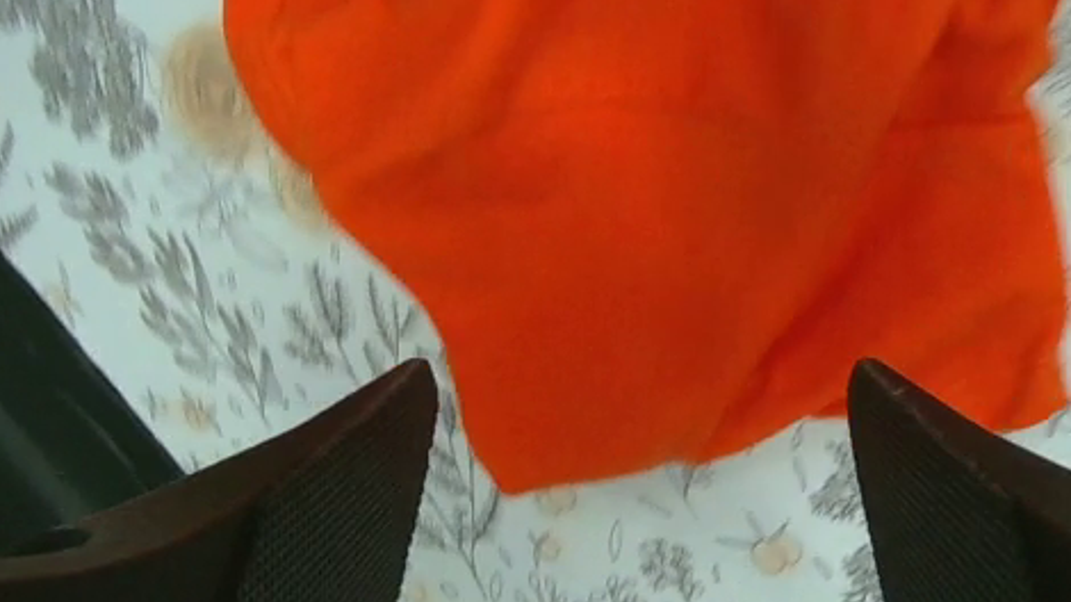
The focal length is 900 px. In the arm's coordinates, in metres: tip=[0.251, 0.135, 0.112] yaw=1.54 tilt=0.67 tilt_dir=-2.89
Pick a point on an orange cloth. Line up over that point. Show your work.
Orange cloth: at (639, 17)
Spot straight below the gripper: (714, 270)
Error right in the picture ≈ -0.019 m
Error up in the picture ≈ 0.061 m
Picture right, in the arm's axes = (cos(yaw), sin(yaw)) = (cos(1.54), sin(1.54)) = (0.031, 1.000)
Picture up, in the arm's axes = (-sin(yaw), cos(yaw)) = (-1.000, 0.031)
Move = error right · picture right + error up · picture up = -0.019 · (0.031, 1.000) + 0.061 · (-1.000, 0.031) = (-0.062, -0.017) m
New position = tip + move = (0.251, 0.135) + (-0.062, -0.017) = (0.189, 0.118) m
Distance to move = √((-0.062)² + (-0.017)²) = 0.064 m
Already lined up (within 0.02 m)? 0.064 ≥ 0.02, so no
